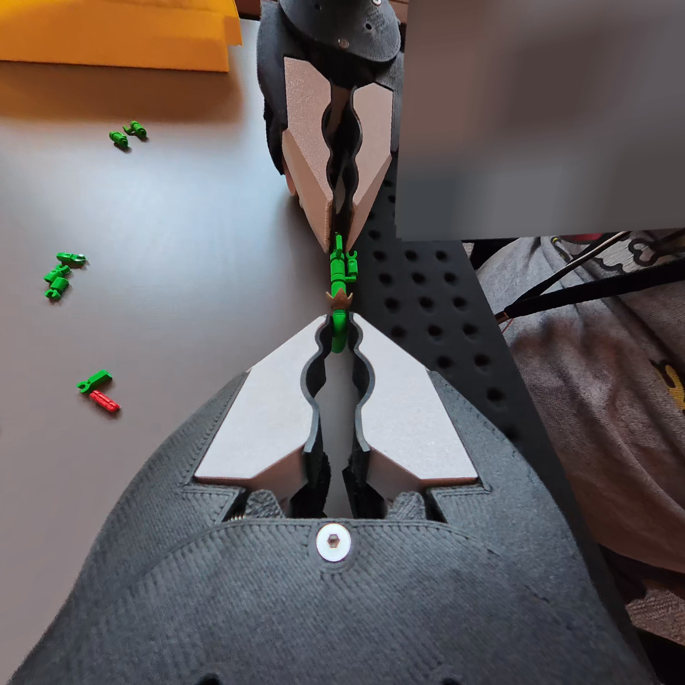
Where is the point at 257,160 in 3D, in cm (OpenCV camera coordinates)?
(-8.0, -17.2, 27.1)

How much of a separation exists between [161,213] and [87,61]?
0.25 meters

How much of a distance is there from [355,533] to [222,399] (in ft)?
0.17

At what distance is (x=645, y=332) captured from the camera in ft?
0.60

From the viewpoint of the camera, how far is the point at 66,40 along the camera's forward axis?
0.29 meters

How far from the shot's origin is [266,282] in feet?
0.67

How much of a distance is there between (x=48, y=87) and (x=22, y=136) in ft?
0.29

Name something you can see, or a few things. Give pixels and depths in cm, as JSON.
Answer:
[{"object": "thin green lego stem", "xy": [339, 273], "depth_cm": 14.8}, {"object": "tan collar", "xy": [338, 299], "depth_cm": 13.9}]

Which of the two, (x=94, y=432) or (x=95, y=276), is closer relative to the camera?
(x=94, y=432)

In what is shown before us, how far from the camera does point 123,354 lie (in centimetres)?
16.4

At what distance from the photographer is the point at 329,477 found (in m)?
0.15

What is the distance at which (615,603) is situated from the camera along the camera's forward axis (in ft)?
0.40

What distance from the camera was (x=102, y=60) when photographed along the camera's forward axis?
0.31 m

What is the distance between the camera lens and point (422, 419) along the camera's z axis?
78 mm

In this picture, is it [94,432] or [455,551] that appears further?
[94,432]

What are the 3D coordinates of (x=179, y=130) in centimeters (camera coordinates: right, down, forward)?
(-15.7, -20.4, 27.7)

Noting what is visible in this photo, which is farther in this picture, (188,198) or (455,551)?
(188,198)

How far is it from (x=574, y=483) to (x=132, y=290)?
33.6cm
